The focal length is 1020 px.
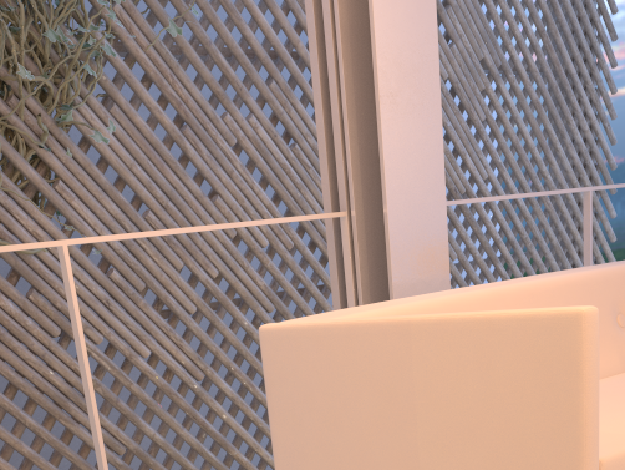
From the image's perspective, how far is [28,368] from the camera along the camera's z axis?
314cm

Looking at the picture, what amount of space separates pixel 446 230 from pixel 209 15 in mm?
2019

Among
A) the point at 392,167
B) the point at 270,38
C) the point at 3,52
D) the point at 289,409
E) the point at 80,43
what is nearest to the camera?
the point at 289,409

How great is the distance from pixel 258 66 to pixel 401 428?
2961 mm

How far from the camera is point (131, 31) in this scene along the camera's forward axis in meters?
3.59

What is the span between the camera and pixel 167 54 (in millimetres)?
3684

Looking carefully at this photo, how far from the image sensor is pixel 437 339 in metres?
1.16

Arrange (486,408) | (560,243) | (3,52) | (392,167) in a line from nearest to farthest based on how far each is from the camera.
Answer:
(486,408)
(392,167)
(3,52)
(560,243)

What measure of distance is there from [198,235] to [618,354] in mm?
2228

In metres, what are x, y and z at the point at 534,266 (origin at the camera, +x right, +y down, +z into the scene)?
(1.07, 0.15, 5.36)

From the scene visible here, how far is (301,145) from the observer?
411 centimetres

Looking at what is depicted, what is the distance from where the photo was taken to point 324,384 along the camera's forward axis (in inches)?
51.2

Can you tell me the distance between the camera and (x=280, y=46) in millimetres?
4066

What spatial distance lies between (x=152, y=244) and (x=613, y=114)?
121 inches

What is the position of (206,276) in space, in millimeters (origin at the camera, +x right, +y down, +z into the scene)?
(-357, 131, 3696)

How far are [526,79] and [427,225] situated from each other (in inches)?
133

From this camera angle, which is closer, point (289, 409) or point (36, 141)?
point (289, 409)

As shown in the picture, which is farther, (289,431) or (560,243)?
(560,243)

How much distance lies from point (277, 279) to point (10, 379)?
1183mm

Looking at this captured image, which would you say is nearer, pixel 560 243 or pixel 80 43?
pixel 80 43

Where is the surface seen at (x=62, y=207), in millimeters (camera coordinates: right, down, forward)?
(-737, -73, 3314)

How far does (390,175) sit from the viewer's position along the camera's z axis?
1.93 m

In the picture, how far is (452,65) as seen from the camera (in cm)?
482
